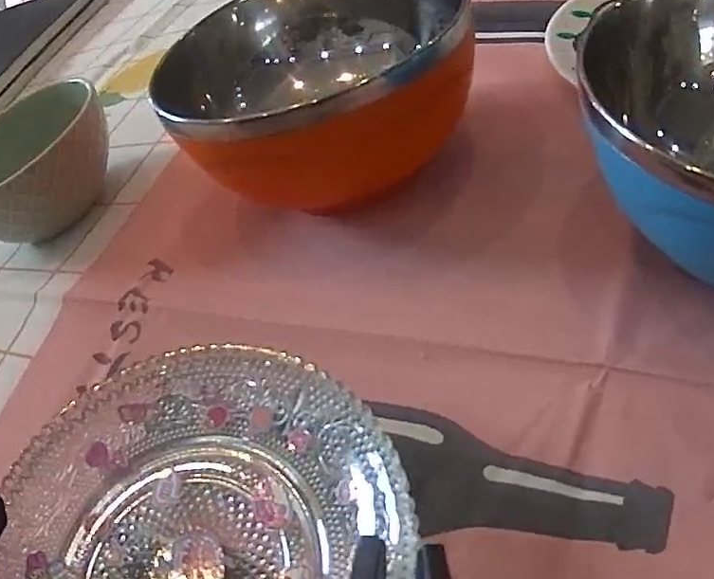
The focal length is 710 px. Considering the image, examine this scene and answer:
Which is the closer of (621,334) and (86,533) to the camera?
(86,533)

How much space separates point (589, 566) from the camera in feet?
0.55

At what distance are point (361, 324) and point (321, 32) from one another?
0.451 feet

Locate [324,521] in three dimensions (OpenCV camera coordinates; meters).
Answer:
(-0.008, 0.058, 0.171)

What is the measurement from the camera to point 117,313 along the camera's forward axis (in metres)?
0.29

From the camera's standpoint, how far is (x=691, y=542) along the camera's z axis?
0.16m

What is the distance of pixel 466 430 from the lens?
20.7 centimetres

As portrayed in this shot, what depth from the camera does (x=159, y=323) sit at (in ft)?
0.91

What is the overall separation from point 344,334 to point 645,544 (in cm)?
12.3

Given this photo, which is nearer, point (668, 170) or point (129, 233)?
point (668, 170)

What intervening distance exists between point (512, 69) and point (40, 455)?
0.27 meters

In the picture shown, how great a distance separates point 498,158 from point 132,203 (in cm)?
18.2

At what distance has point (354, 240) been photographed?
0.911ft

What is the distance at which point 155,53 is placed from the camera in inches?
18.72

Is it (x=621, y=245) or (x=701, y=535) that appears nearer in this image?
(x=701, y=535)

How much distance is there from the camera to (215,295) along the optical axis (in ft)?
0.92

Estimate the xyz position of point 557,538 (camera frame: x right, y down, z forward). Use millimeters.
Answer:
(53, 66, 176)

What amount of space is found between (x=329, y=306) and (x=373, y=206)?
5.4 centimetres

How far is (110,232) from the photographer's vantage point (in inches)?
13.28

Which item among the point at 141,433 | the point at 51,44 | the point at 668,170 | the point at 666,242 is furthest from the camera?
the point at 51,44

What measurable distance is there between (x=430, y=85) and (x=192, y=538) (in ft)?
0.53

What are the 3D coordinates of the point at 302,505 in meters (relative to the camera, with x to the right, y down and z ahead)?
(-0.015, 0.055, 0.177)

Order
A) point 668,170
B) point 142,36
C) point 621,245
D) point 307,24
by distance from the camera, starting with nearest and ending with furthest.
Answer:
1. point 668,170
2. point 621,245
3. point 307,24
4. point 142,36
